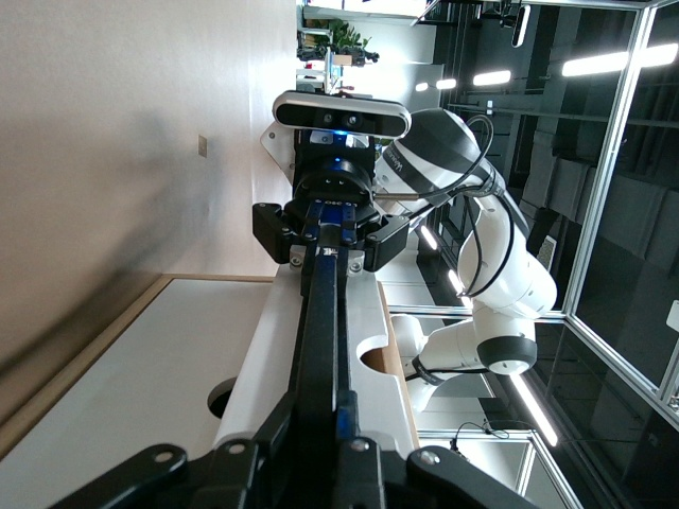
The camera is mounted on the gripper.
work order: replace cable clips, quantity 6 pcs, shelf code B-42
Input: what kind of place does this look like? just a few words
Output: indoor robotics lab or workshop
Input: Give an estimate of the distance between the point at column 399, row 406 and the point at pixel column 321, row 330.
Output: 5.1cm.
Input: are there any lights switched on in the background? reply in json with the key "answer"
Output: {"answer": "yes"}
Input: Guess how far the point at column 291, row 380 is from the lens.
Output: 18.9cm.
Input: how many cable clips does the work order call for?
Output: the work order calls for 6 pcs of cable clips.
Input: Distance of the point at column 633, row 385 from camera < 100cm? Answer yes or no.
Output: No.
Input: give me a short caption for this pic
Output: robot arm beside white panels, seen sideways
